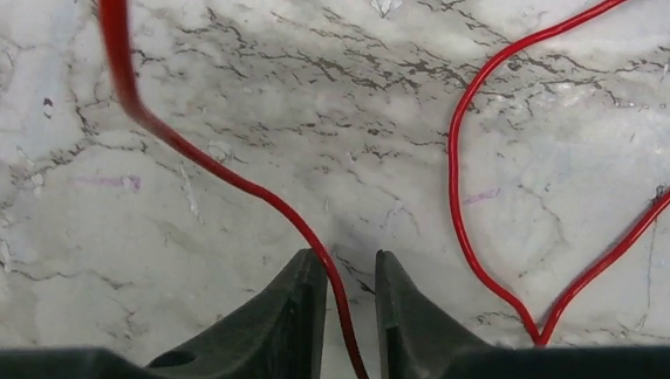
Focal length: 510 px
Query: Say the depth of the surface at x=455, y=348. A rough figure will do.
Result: 8cm
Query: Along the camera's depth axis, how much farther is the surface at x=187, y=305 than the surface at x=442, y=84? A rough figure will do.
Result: 3cm
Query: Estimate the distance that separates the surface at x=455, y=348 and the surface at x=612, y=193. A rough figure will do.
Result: 9cm
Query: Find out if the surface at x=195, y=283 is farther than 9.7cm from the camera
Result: Yes
